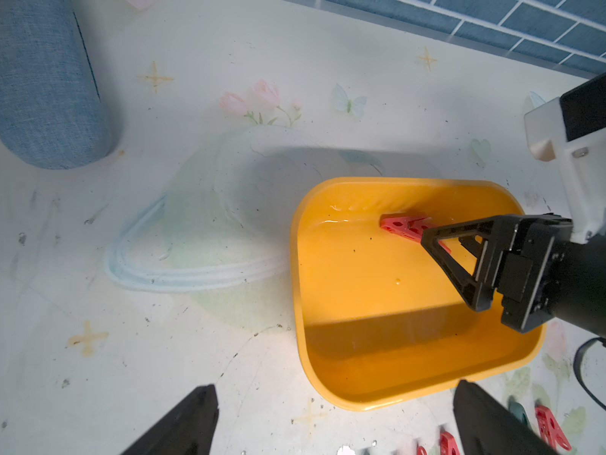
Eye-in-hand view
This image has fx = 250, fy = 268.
In my own camera frame, to point at the blue-grey fabric case at (38, 79) I have to go up.
The forward distance from the fingertips along the gripper's axis to the blue-grey fabric case at (38, 79) is 14.6 cm.
The arm's lateral step to align the jaws with the blue-grey fabric case at (38, 79) is 20.7 cm to the left.
